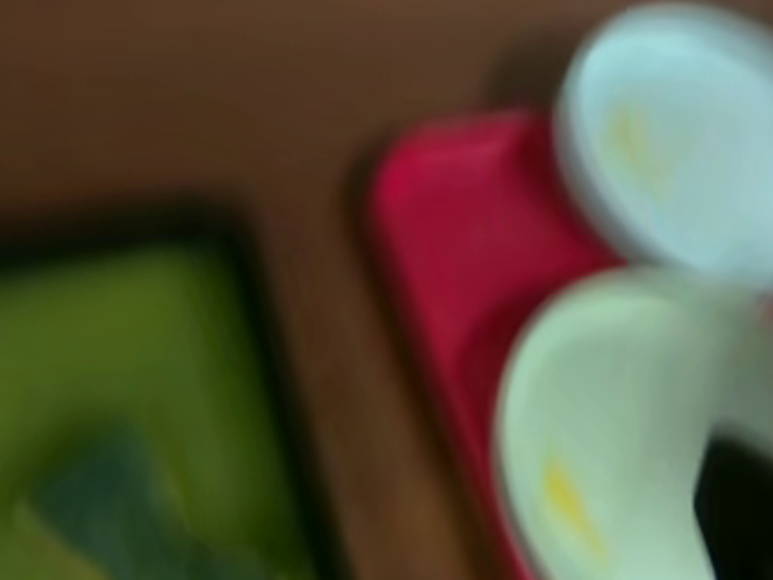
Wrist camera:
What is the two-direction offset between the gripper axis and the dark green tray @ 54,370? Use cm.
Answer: 12.7 cm left and 14.6 cm down.
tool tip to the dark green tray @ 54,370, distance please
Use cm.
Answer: 28.2 cm.
